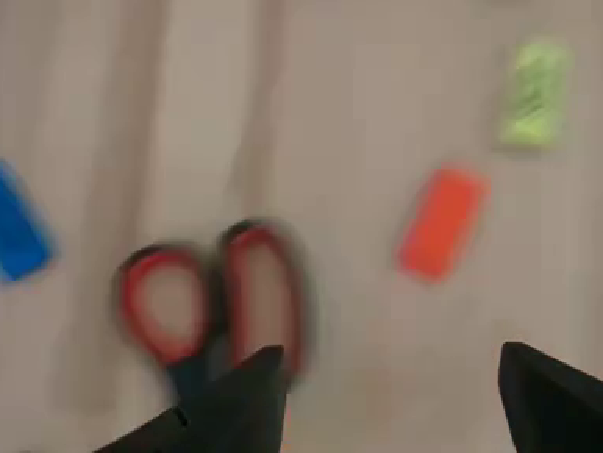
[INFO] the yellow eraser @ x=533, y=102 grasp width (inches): 0.9
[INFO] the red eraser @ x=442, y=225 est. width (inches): 0.9
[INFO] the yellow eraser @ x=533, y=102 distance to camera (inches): 8.5
